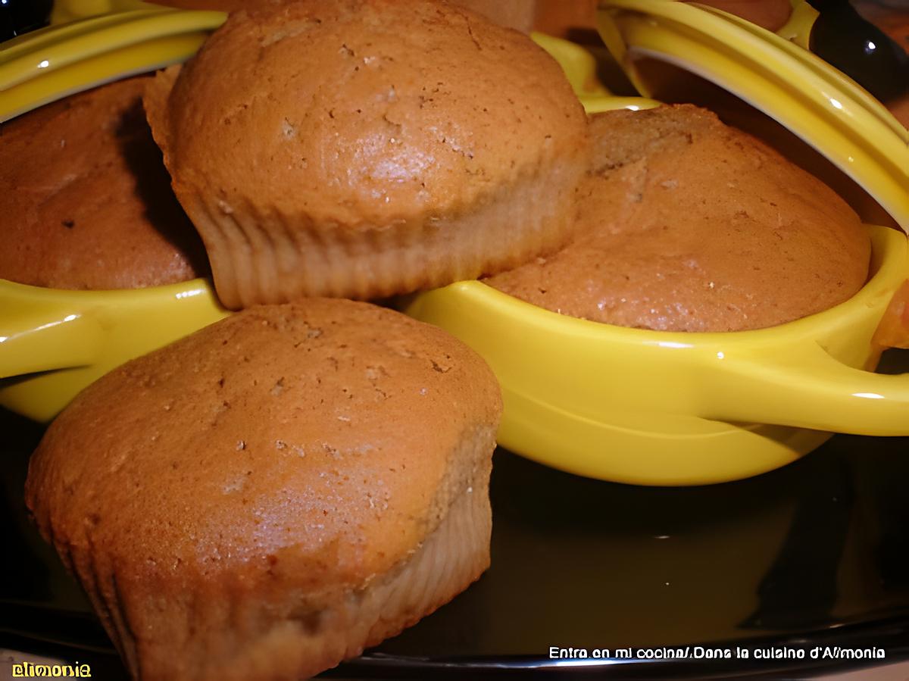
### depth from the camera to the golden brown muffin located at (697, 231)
24.3 cm.

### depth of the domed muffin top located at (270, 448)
21.1 cm.

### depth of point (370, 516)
20.6 cm.

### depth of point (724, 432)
23.7 cm.

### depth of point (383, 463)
21.0 cm.

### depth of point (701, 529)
24.9 cm.

